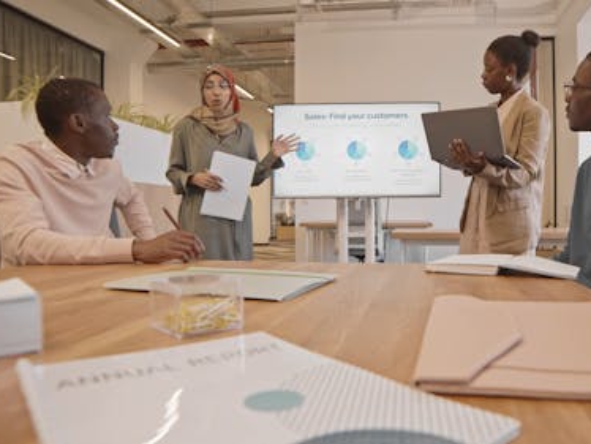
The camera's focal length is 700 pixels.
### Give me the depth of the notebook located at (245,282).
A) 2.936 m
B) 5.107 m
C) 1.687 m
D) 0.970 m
D) 0.970 m

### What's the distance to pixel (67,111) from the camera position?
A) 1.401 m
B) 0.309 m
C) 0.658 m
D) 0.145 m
A) 1.401 m

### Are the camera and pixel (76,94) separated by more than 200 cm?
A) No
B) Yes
A) No

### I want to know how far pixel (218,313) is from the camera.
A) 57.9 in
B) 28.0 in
B) 28.0 in

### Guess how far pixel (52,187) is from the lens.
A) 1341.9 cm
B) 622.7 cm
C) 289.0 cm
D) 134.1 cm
D) 134.1 cm

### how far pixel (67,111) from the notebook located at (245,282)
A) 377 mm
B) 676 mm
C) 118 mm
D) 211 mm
B) 676 mm

